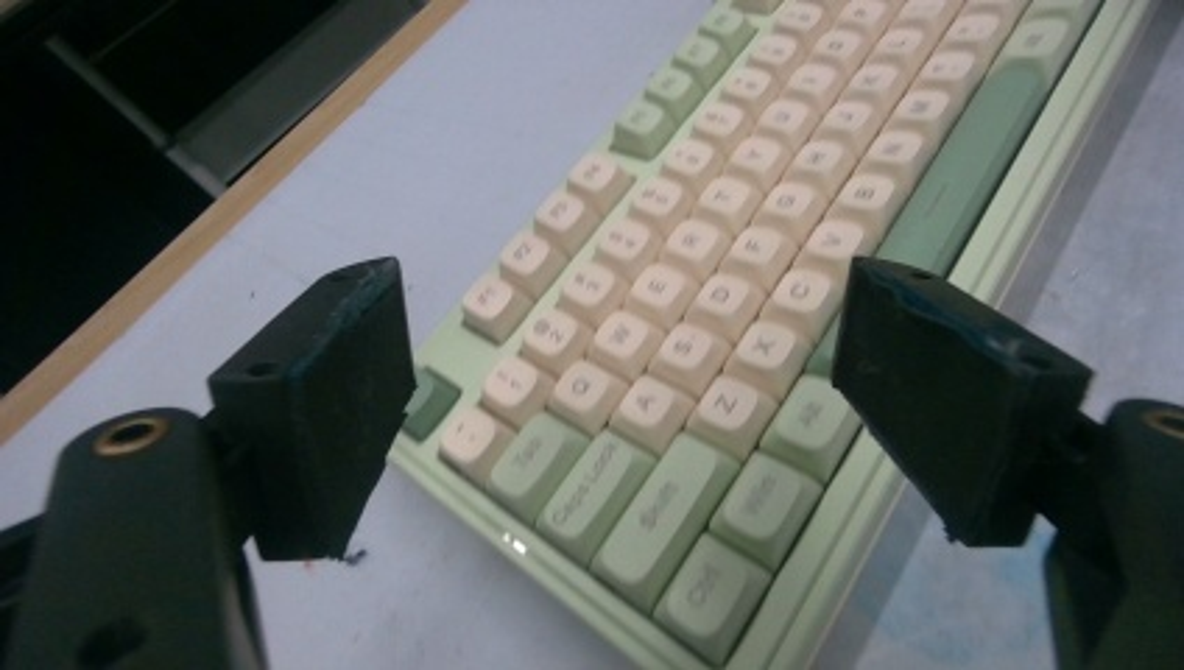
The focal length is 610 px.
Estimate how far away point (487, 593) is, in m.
0.177
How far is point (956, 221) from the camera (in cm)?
15.9
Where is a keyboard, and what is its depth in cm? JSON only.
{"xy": [635, 439], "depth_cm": 15.7}
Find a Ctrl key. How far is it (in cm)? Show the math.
Pixel: (707, 604)
Opposite edges: (677, 577), (747, 623)
Size in the image = √((747 - 677)² + (623 - 577)²) = 84 px
Actual size ≈ 1.7 cm
Distance = focal length × actual size / size in the image = 610 × 1.7 / 84 = 12.3 cm
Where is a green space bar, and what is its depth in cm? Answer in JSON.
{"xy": [934, 224], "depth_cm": 15.9}
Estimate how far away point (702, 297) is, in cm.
17.1
